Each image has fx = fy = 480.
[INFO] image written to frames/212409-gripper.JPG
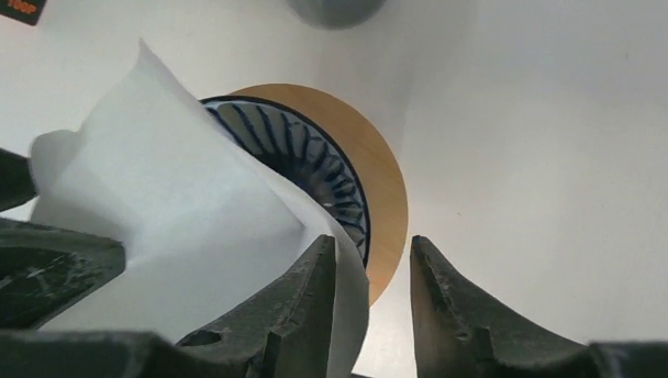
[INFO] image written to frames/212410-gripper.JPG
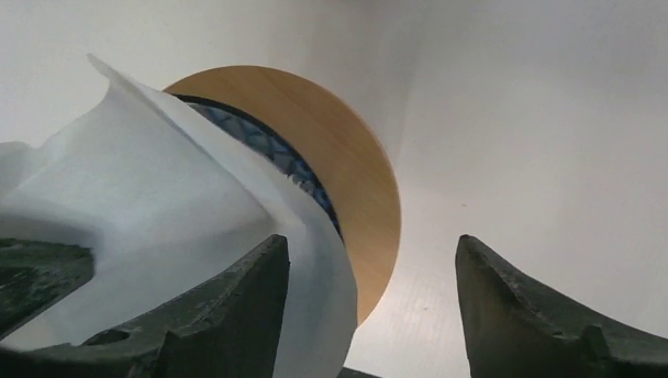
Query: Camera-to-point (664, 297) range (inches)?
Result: 11.7
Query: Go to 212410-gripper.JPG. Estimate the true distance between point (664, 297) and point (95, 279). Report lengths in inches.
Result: 13.0
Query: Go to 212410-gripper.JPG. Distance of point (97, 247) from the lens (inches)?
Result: 5.8
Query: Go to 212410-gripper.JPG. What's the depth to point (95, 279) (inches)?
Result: 6.0
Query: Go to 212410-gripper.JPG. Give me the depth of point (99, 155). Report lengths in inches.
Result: 5.3
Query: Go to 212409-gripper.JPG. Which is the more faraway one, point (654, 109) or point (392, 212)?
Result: point (654, 109)
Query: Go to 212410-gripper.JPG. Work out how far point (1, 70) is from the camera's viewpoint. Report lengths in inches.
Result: 14.3
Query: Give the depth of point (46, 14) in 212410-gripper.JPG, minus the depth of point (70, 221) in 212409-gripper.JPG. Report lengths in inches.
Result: 8.0
